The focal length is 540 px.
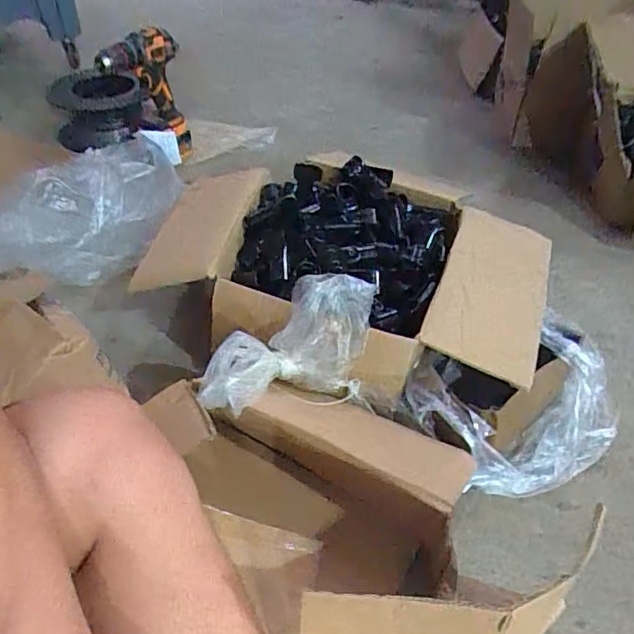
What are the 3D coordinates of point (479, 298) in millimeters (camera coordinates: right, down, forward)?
(211, -24, 720)

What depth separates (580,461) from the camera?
2.211 feet

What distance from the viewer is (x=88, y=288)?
0.903 meters

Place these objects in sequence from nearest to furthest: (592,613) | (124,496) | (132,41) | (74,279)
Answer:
(124,496) → (592,613) → (74,279) → (132,41)

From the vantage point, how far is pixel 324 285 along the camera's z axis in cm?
62.2

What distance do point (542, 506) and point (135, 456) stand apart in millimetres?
484

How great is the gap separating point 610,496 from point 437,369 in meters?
0.248

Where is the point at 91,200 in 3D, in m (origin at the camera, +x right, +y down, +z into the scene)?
(-0.364, -0.186, 0.870)

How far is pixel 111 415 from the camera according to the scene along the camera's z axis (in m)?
0.400

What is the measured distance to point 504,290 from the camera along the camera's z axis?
724mm

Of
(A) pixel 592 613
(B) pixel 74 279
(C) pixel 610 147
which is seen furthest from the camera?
(C) pixel 610 147

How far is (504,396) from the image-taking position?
644 mm

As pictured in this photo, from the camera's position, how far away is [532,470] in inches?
25.93

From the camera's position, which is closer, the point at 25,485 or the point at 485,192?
the point at 25,485

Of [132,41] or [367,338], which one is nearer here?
[367,338]

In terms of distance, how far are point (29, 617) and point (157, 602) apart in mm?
98

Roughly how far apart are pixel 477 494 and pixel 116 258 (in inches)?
27.00

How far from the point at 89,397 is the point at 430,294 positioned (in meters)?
0.463

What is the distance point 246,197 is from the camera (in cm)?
89.6

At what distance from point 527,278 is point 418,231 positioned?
0.528 feet

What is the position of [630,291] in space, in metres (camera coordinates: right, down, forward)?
(0.480, -0.037, 0.860)

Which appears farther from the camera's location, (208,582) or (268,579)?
(268,579)

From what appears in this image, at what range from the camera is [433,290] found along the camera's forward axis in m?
0.739
